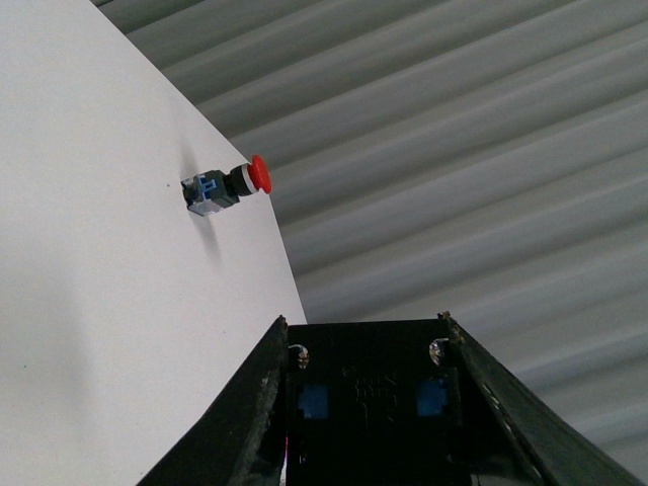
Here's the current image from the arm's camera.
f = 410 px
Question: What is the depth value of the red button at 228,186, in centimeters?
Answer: Depth: 36.8 centimeters.

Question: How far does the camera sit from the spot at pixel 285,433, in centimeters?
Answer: Roughly 7.6 centimeters from the viewpoint.

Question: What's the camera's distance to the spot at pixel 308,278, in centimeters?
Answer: The camera is 86.3 centimeters from the spot at pixel 308,278.

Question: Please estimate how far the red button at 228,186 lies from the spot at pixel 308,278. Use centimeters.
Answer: I get 51.2 centimeters.

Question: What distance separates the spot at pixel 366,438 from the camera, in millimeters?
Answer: It's 75 millimeters away.

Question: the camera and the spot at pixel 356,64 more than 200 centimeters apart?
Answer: no

